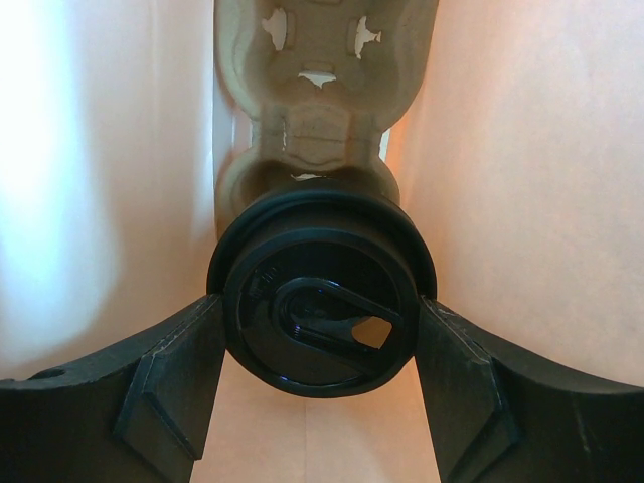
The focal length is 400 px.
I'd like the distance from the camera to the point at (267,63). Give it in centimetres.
18.9cm.
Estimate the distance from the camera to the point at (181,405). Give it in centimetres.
10.1cm.
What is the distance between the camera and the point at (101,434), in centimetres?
6.4cm.
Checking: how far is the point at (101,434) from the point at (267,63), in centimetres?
17.1cm.
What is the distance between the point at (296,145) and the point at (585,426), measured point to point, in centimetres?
17.2cm.
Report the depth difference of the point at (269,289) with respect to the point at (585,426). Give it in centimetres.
8.5cm.
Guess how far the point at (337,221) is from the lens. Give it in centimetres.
13.1cm.
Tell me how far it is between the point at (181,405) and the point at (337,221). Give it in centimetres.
7.0cm.
